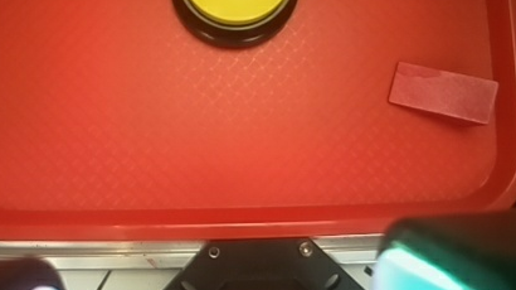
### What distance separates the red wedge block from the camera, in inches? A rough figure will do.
Approximately 11 in.

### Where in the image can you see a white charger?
I'd need a view that shows the white charger, and this one doesn't.

